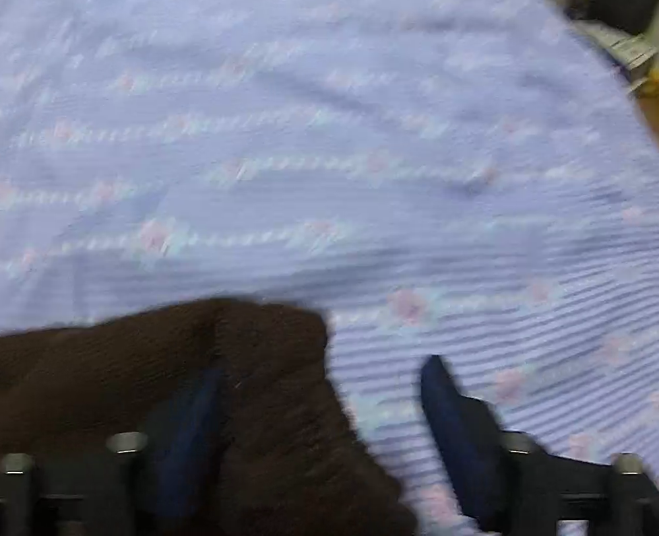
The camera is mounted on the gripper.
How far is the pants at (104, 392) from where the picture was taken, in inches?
It's roughly 5.8 in from the lens.
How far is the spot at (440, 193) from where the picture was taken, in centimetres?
Somewhere near 25.0 cm.
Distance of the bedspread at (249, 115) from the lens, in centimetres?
That's 26.3 cm.
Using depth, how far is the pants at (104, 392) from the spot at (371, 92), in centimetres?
Roughly 26.7 cm.
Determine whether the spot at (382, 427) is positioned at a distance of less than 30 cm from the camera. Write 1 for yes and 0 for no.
1
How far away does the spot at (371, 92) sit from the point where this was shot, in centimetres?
The spot at (371, 92) sits about 28.9 cm away.
